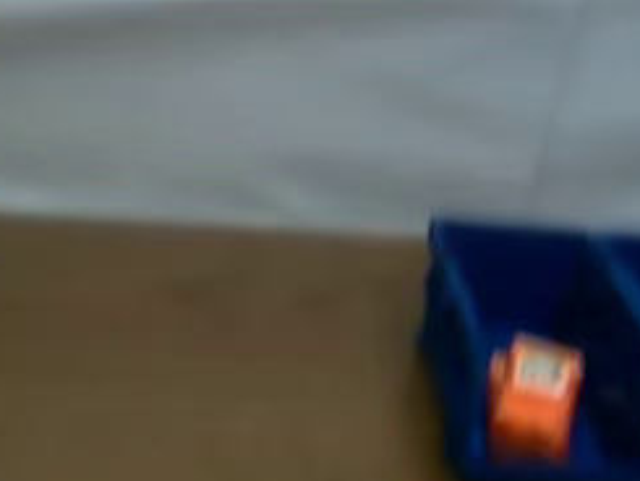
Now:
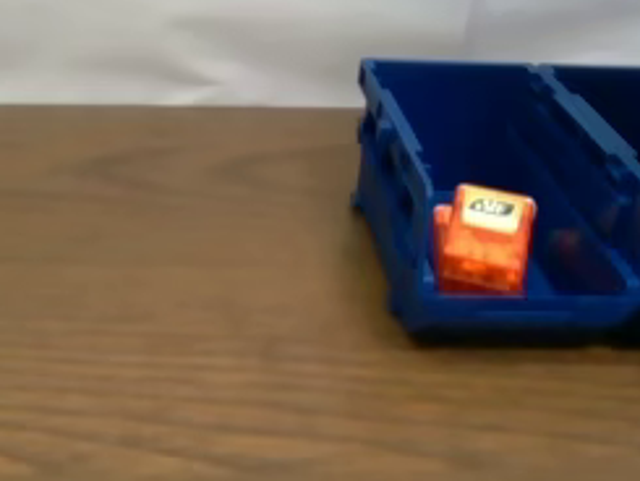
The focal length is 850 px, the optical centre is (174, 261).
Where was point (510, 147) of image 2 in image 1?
[565, 307]
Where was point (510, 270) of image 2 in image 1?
[555, 435]
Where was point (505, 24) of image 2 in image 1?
[570, 172]
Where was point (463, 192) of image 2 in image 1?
[516, 351]
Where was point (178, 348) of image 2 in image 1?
out of view
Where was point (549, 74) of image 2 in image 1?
[606, 246]
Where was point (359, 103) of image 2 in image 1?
[428, 233]
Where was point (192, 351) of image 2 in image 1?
out of view
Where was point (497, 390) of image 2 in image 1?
out of view
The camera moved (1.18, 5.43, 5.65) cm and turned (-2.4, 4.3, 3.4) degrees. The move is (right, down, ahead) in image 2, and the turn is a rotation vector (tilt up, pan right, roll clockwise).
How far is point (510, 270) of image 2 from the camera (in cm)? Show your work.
Match in image 1: (555, 435)
Lens distortion: small
Corrected for the turn = (555, 435) rotated by (2.4, -4.3, -3.4) degrees = (487, 373)
Parallax in y = 373 - 270 = 103 px
Pixels from centre = 373 - 261 = 112 px
Depth = (focal length * move down - pixels from centre * move ahead) / parallax = (850 * 5.43 - 112 * 5.65) / 103 = (4615.5 - 632.8) / 103 = 3982.7 / 103 = 38.7 cm
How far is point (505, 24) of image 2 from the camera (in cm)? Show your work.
Match in image 1: (570, 172)
Lens distortion: small
Corrected for the turn = (570, 172) rotated by (2.4, -4.3, -3.4) degrees = (490, 118)
Parallax in y = 118 - 24 = 94 px
Pixels from centre = 118 - 261 = -143 px
Depth = (focal length * move down - pixels from centre * move ahead) / parallax = (850 * 5.43 - (-143) * 5.65) / 94 = (4615.5 - (-807.95)) / 94 = 5423.45 / 94 = 57.7 cm
